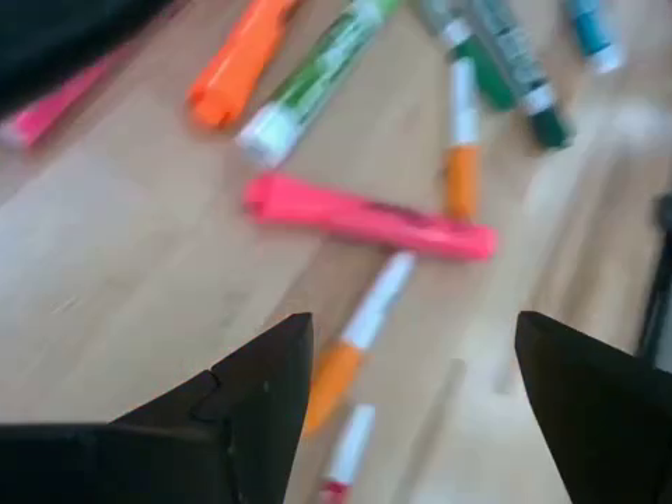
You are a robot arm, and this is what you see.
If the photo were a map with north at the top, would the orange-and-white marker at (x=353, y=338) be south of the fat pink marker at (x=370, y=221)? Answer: yes
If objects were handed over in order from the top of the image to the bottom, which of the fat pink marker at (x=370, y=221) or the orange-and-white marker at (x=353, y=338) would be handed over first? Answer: the fat pink marker
